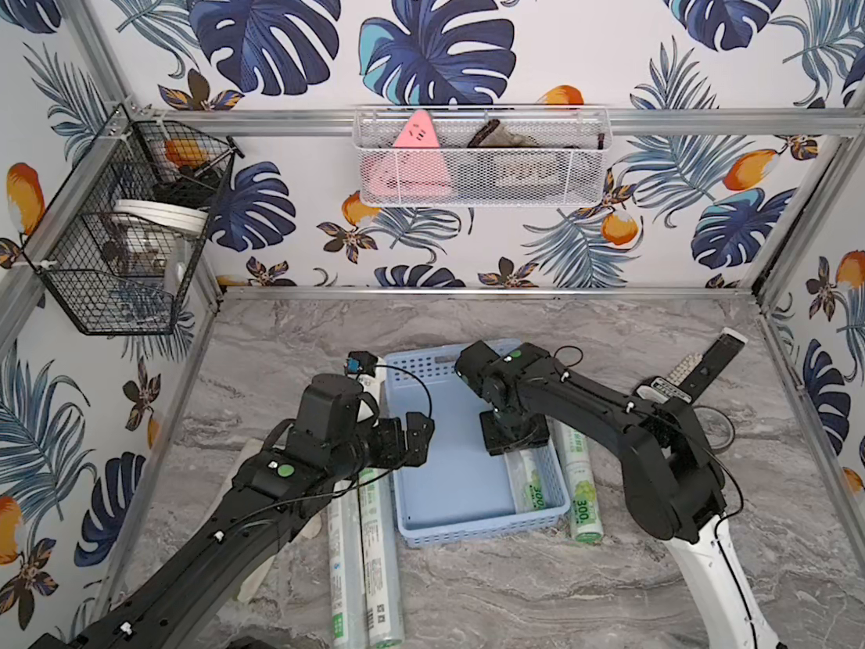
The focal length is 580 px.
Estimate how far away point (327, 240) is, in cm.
120.0
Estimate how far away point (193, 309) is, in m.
1.219
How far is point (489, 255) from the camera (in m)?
1.225
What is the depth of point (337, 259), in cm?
123.2
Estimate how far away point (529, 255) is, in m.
1.220
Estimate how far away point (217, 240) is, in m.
1.190
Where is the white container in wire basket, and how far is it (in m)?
(172, 242), 0.819 m
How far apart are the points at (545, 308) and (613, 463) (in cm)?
37.1
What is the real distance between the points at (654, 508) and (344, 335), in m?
0.748
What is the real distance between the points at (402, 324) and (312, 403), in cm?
59.4
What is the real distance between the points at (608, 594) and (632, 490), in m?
0.323
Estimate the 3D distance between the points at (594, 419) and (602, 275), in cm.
68.6
